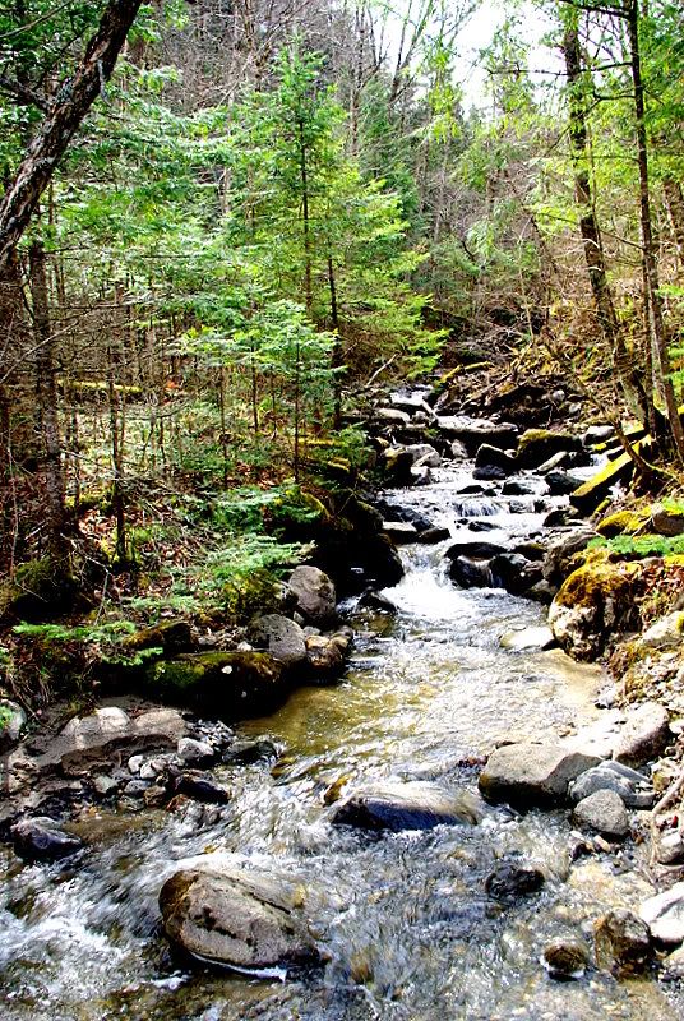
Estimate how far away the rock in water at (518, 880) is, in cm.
426.2
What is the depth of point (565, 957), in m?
3.578
